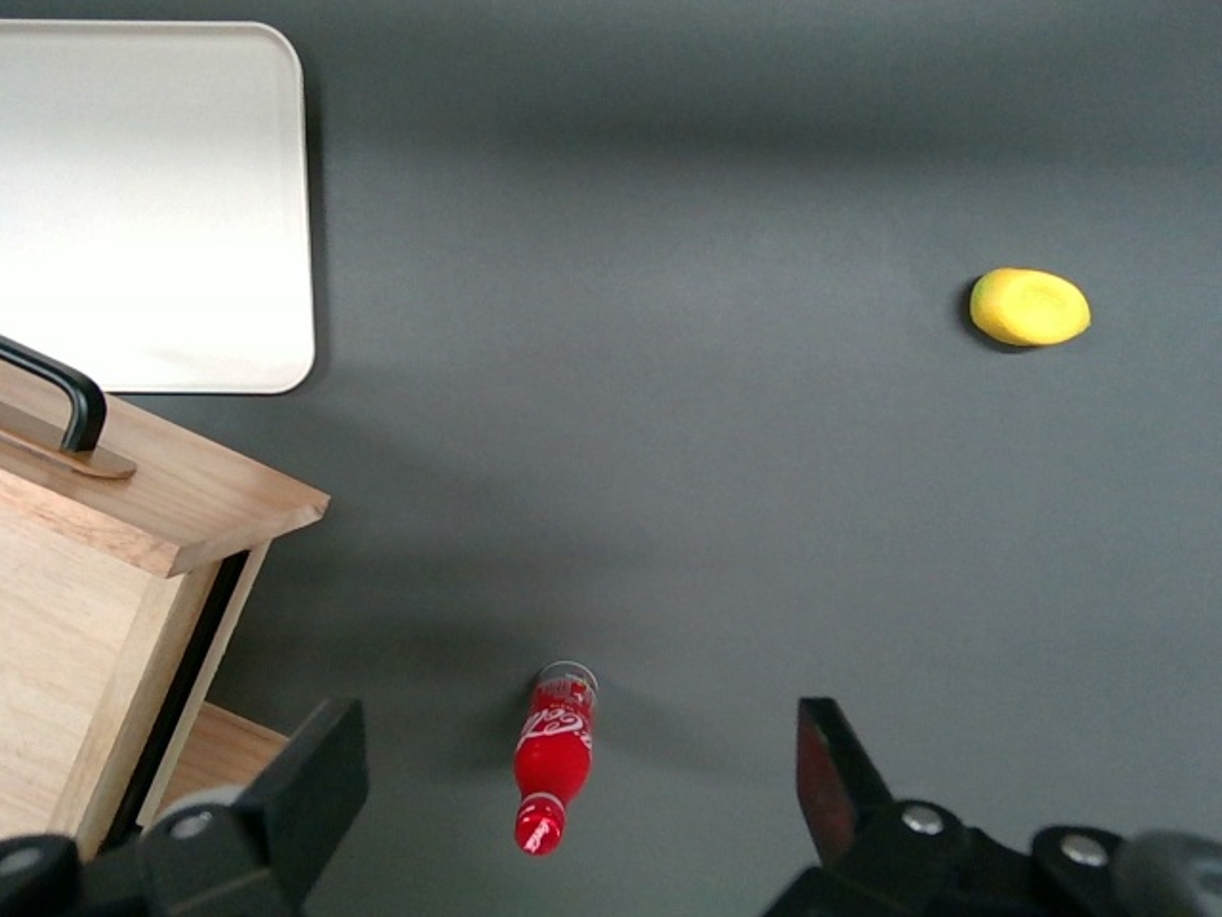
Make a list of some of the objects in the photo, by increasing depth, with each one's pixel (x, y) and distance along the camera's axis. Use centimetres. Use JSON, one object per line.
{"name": "wooden box", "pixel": [123, 598], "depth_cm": 38.5}
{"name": "red soda bottle", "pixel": [552, 757], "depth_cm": 47.9}
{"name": "yellow lemon", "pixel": [1014, 306], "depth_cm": 52.7}
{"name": "white tray", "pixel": [155, 228], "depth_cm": 56.1}

